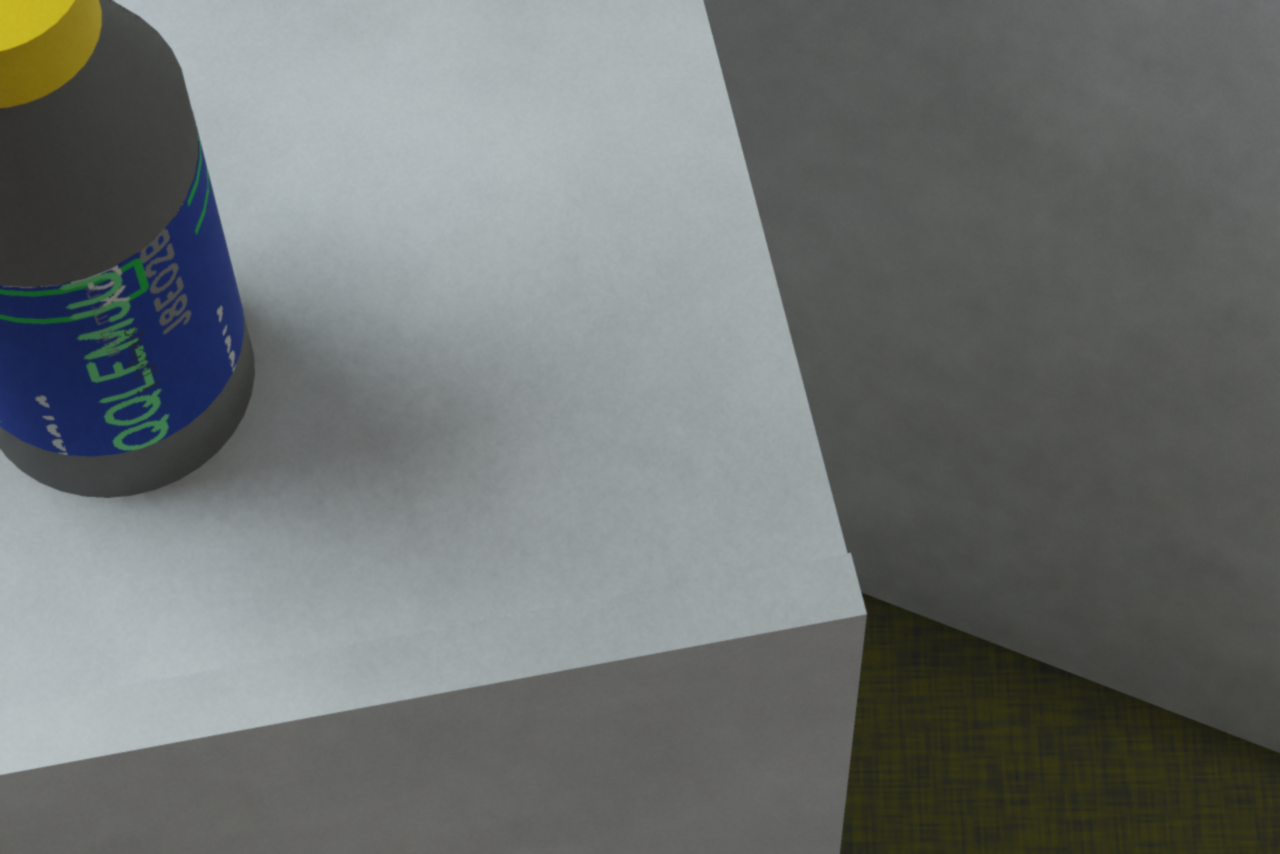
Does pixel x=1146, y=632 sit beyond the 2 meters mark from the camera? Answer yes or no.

No.

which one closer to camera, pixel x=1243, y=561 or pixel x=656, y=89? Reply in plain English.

The closer one is pixel x=656, y=89.

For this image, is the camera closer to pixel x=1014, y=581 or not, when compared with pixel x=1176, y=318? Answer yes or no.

No.

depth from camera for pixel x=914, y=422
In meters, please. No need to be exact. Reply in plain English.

Looks like 1.05 meters.

